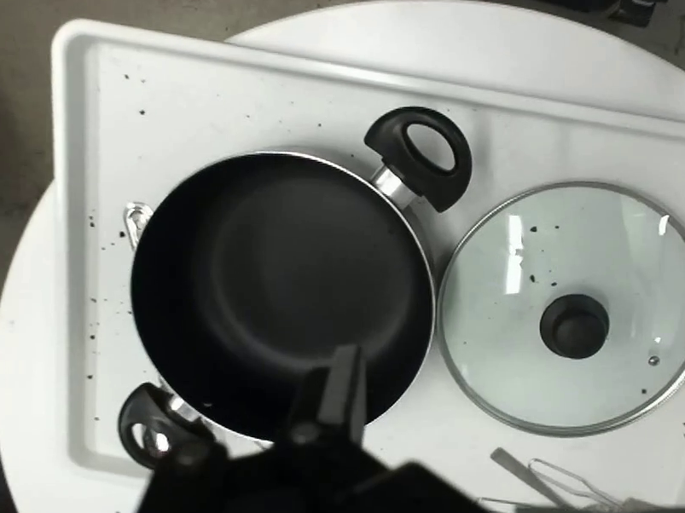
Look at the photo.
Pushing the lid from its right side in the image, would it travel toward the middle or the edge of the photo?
The middle.
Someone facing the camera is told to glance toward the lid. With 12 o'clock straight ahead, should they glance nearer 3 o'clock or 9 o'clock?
9 o'clock.
